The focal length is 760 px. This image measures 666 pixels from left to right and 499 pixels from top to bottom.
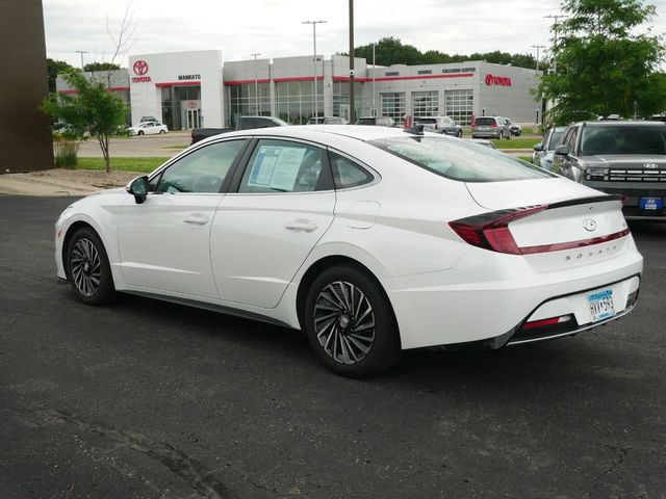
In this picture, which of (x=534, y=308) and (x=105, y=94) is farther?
(x=105, y=94)

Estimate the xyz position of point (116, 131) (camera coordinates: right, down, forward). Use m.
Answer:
(-6.72, -3.66, 23.42)

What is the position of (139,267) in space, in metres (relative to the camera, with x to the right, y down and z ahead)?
(-1.59, 0.15, 6.24)

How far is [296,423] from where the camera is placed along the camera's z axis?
4.20m

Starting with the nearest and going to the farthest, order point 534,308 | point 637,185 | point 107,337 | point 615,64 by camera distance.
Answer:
point 534,308, point 107,337, point 637,185, point 615,64

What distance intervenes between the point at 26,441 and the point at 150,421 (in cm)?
64

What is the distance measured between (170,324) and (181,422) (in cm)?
221

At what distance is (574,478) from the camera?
3.52 meters

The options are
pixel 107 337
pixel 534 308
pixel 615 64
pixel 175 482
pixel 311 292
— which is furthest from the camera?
pixel 615 64

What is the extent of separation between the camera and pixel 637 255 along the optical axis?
5.11m

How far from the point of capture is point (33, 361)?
5.34m

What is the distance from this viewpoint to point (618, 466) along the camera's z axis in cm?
364

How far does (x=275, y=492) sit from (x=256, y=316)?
2149mm

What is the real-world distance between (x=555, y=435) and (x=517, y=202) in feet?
4.41

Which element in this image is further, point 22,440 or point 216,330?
point 216,330

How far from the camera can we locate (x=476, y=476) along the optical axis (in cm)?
355

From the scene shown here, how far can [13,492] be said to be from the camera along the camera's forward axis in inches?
134

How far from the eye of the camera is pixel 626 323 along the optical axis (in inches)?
249

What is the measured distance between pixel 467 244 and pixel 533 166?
1.56m

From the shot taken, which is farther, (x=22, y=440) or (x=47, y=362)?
(x=47, y=362)

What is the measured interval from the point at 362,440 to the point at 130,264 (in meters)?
3.12

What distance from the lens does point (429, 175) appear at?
4.72 m

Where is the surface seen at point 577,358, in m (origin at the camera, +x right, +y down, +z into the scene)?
(1.74, 0.77, 5.39)
